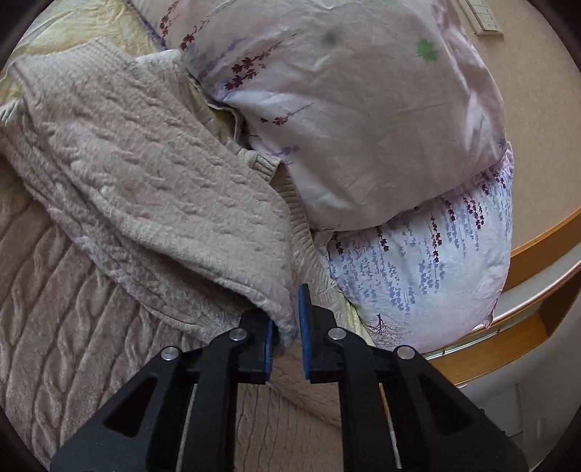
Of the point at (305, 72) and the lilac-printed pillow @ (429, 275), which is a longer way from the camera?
The lilac-printed pillow @ (429, 275)

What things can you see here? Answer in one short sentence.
There are pillows with a floral print, a greyish knitted cloth, a textured bed cover and a black gripper.

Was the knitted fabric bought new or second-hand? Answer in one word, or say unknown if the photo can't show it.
Unknown

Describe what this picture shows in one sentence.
A wide-angle view shows a black gripper over a greyish knitted cloth on a bed, with printed pillows beside it.

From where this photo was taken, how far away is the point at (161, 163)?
Approximately 94 millimeters

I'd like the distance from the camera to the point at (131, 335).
Approximately 71 millimeters

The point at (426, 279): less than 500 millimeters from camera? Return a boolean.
True

